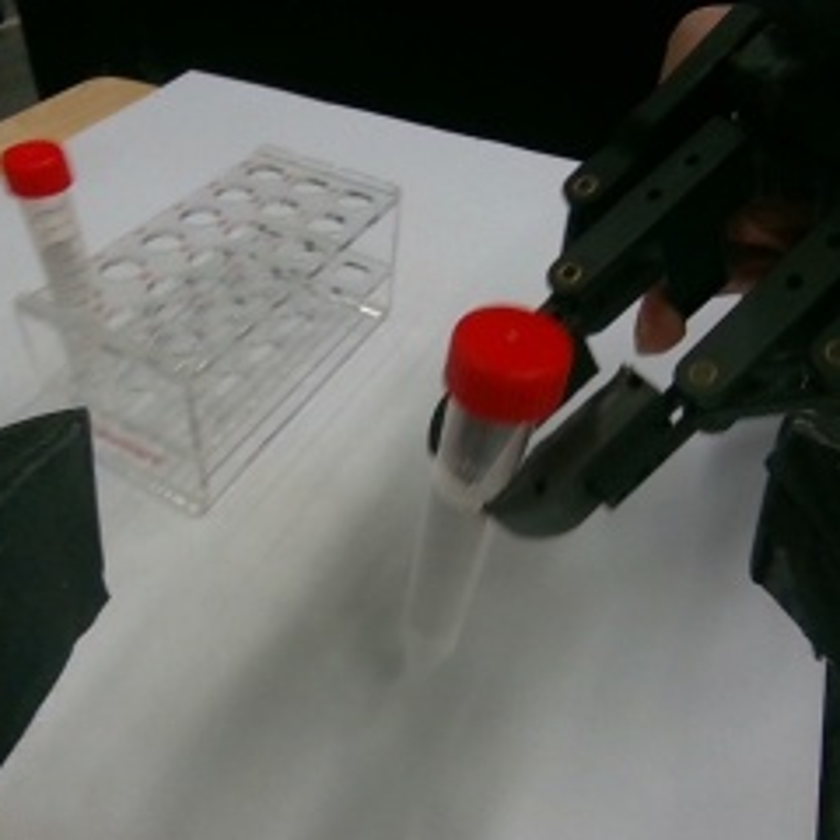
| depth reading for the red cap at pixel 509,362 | 5 inches |
